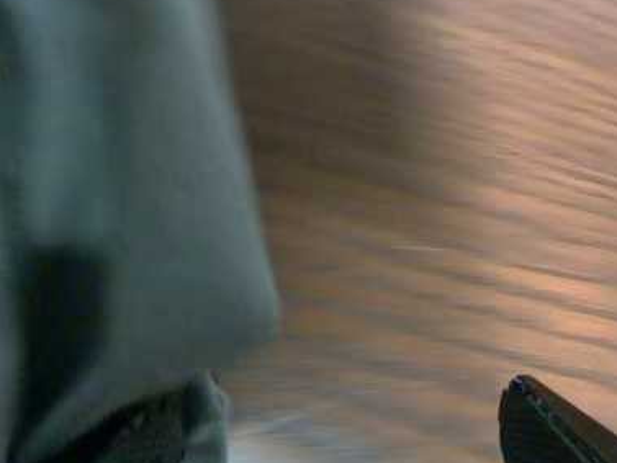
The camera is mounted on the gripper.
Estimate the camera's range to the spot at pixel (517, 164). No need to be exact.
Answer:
About 17 cm.
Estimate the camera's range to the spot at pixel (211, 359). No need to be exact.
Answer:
About 15 cm.
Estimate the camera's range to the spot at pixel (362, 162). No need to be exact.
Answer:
About 16 cm.
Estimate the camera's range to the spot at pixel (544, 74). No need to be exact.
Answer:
About 17 cm.
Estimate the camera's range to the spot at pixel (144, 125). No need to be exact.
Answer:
About 15 cm.
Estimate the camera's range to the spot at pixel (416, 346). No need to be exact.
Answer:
About 16 cm.
